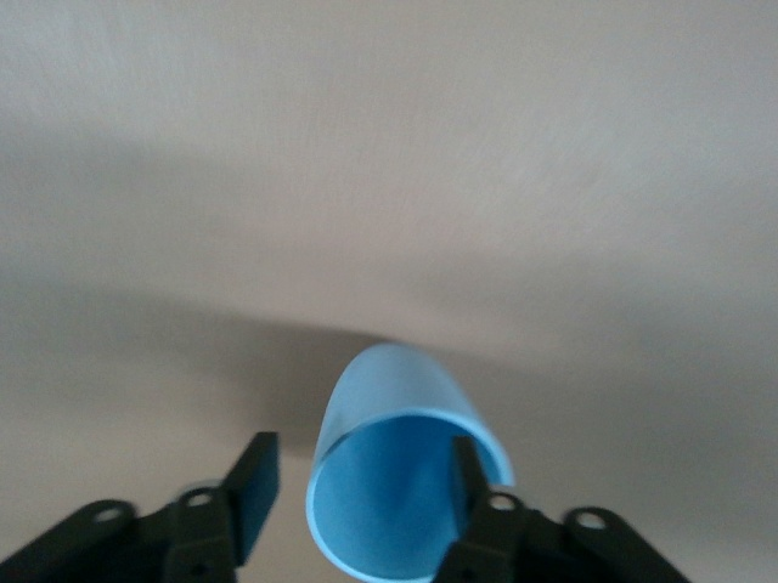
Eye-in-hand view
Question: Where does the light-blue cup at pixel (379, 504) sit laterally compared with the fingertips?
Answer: right by 0.4 centimeters

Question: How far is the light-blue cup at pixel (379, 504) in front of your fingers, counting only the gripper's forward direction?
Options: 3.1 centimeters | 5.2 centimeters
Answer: 5.2 centimeters

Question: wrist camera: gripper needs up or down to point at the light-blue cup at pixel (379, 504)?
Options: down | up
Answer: down

